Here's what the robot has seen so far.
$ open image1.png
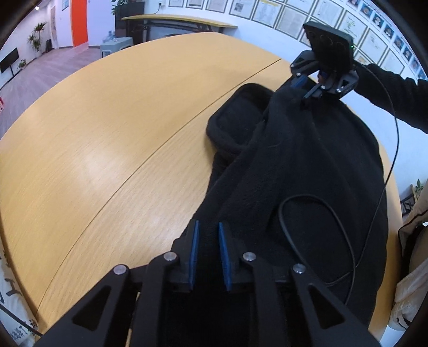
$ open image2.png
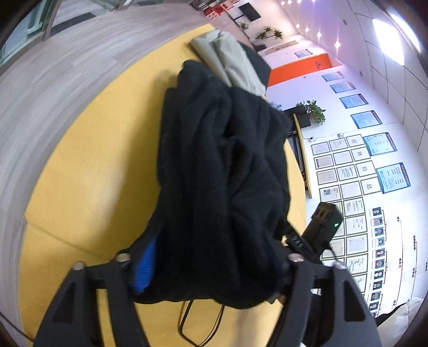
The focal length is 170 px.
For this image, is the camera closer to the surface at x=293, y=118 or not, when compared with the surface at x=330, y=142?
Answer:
Nope
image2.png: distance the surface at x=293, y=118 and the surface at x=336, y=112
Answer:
Around 0.983 meters
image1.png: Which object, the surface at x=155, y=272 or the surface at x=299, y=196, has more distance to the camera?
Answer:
The surface at x=299, y=196
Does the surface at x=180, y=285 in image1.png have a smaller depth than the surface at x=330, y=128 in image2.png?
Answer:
Yep
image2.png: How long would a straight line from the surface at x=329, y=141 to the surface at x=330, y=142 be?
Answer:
Around 0.033 meters
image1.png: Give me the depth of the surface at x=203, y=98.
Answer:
Around 0.261 meters
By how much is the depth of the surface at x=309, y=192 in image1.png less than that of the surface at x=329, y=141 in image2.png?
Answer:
2.008 meters
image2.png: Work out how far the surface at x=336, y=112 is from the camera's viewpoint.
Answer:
Around 2.292 meters
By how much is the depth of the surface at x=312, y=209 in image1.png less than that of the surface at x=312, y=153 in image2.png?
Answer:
2.141 meters
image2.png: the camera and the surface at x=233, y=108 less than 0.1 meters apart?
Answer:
Nope
